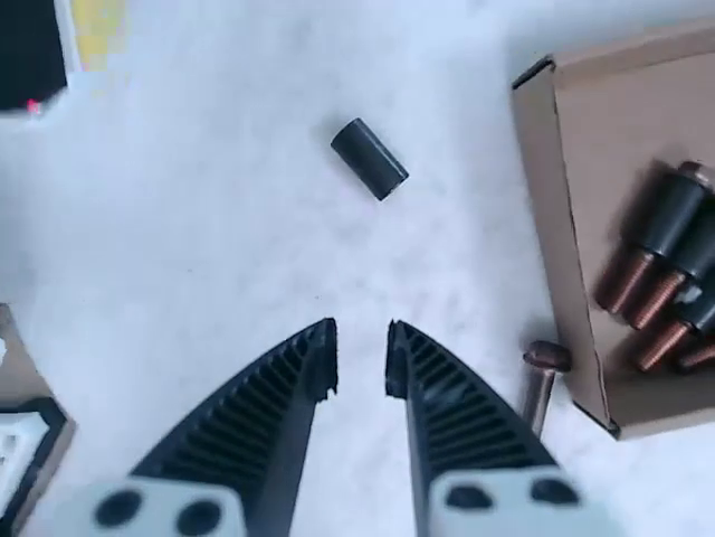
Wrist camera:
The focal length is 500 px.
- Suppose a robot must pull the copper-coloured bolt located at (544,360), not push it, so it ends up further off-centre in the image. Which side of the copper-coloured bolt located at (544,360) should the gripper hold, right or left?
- Right.
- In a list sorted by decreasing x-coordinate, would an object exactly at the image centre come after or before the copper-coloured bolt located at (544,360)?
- After.
